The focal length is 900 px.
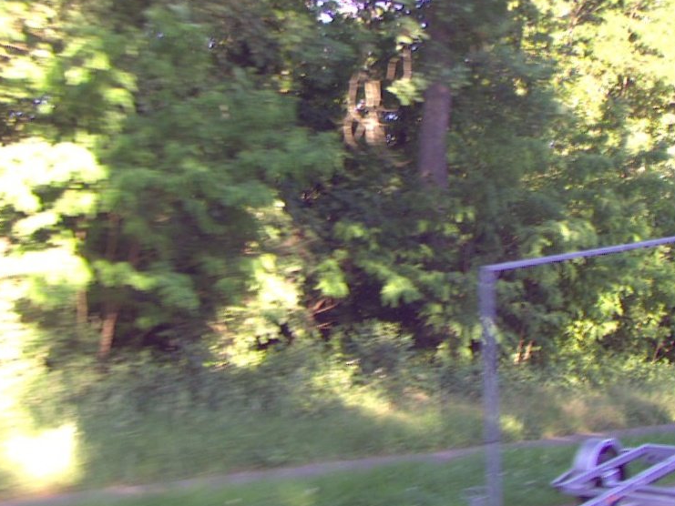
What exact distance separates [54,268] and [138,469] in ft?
12.8

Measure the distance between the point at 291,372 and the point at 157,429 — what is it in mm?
3240

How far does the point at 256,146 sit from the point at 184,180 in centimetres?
122

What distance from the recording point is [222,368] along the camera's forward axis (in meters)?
14.0

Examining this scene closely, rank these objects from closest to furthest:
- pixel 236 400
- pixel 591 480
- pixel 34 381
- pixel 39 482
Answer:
pixel 591 480 < pixel 39 482 < pixel 34 381 < pixel 236 400

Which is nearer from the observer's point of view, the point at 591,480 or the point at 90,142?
the point at 591,480

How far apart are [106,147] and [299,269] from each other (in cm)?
601

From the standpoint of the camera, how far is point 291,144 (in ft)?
38.6

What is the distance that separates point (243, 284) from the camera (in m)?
13.3

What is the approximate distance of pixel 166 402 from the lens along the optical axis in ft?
38.2

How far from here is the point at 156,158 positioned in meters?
13.1

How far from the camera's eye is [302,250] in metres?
17.4

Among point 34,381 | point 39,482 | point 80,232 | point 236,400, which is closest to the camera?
point 39,482

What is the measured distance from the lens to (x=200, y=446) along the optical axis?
10.5 meters

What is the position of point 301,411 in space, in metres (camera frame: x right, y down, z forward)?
(-0.57, 2.22, 13.05)

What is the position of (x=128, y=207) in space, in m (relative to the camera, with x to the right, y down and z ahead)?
(-3.07, -0.65, 12.95)

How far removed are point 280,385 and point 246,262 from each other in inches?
71.1

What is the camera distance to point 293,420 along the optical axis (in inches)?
485

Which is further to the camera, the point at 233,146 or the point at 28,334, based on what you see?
the point at 233,146

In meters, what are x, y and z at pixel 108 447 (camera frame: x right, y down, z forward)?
(-2.51, 2.03, 9.48)

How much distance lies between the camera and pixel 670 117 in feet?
119

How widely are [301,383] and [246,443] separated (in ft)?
7.49
